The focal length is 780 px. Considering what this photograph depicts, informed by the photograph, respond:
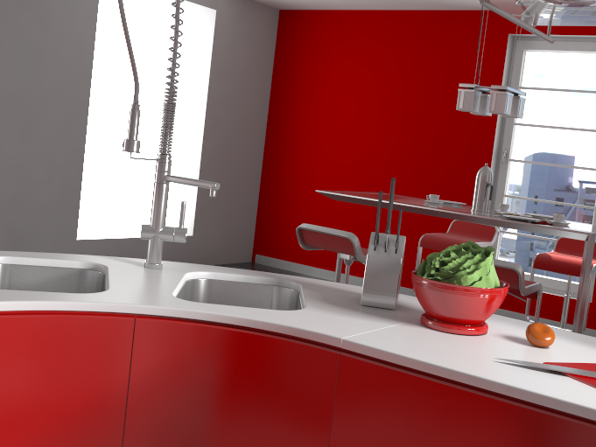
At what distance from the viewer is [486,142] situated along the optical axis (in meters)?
6.55

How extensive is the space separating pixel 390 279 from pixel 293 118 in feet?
19.6

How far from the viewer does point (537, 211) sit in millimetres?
6413

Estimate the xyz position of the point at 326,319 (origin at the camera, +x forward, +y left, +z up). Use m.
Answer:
(1.74, -0.07, -0.22)

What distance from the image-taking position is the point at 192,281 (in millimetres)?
2163

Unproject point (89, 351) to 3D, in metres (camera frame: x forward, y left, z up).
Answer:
(1.68, 0.44, -0.27)

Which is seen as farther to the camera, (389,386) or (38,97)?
(38,97)

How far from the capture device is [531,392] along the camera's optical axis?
1.35m

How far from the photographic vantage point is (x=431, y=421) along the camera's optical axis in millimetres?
1465

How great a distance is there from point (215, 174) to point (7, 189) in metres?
2.17

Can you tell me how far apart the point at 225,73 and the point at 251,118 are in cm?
59

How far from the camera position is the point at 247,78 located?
765 centimetres

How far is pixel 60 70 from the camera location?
19.6ft

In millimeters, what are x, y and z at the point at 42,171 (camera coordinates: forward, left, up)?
(5992, 1922, 391)

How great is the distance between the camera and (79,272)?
2.14 meters

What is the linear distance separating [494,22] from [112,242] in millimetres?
3733

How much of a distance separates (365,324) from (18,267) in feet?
3.16

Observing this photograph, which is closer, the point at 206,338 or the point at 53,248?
the point at 206,338

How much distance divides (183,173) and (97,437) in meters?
5.84

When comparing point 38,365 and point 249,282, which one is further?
point 249,282

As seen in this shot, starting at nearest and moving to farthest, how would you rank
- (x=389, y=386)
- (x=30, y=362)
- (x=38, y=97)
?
(x=389, y=386)
(x=30, y=362)
(x=38, y=97)

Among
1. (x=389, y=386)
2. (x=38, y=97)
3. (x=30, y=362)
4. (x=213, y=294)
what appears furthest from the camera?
(x=38, y=97)

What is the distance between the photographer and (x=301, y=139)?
772 centimetres
